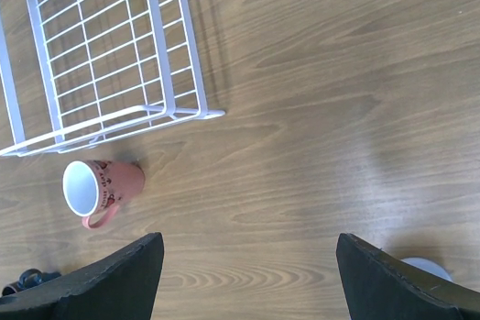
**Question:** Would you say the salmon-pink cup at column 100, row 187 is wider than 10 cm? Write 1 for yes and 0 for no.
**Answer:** 0

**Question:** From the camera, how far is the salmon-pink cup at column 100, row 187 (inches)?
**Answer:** 16.7 in

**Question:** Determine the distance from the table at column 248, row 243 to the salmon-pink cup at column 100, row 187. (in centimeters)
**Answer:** 19.0 cm

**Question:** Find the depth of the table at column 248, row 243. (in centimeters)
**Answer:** 43.5 cm

